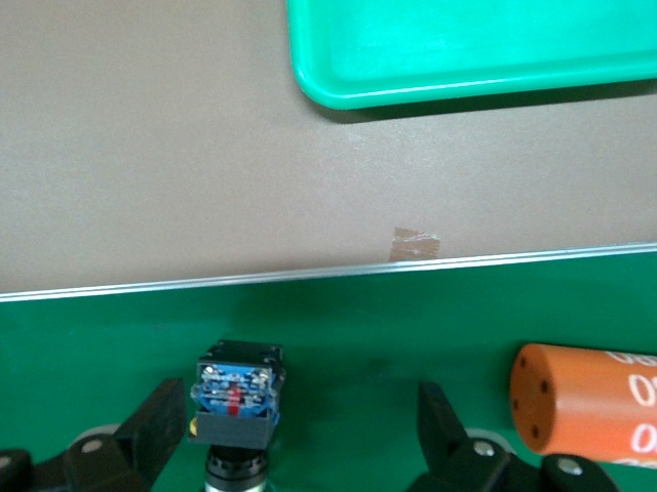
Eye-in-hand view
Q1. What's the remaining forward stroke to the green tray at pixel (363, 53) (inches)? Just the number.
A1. 3.8

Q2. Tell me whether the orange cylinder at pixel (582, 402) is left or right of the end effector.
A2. right

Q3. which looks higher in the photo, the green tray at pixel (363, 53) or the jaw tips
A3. the green tray at pixel (363, 53)

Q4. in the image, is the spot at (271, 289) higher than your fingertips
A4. yes

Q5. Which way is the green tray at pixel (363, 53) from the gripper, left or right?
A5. right

